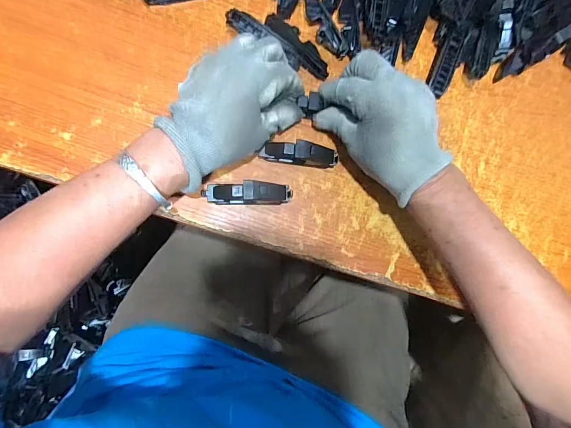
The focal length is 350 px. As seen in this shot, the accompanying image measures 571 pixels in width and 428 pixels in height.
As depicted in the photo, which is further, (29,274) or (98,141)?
(98,141)

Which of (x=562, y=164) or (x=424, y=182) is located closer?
(x=424, y=182)

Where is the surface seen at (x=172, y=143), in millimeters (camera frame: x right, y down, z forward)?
(-89, -56, 275)

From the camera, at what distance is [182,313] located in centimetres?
38.9

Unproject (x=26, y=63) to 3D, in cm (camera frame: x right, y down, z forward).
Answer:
(-23.5, -13.7, 31.7)

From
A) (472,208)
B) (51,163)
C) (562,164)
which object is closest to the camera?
(472,208)

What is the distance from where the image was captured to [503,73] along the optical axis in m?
0.39

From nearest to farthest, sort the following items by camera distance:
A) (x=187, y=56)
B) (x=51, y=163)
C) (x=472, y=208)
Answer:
(x=472, y=208), (x=51, y=163), (x=187, y=56)

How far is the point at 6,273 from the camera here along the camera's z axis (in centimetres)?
23.2

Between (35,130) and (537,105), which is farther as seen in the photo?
(537,105)

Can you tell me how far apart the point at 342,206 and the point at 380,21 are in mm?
185

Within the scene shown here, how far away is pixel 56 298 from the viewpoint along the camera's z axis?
25.5 cm

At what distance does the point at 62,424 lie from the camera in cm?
23.4

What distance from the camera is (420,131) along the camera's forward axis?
0.933 feet

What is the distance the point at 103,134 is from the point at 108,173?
3.06 inches

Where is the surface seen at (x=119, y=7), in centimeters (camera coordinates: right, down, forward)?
(-16.1, -20.0, 34.0)

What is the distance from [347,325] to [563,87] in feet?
1.23

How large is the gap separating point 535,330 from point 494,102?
9.91 inches

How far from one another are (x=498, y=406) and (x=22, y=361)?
26.68 inches

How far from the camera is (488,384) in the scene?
376 mm

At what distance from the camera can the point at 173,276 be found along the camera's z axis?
0.40 m

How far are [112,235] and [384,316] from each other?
339 millimetres

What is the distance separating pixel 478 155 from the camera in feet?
1.24
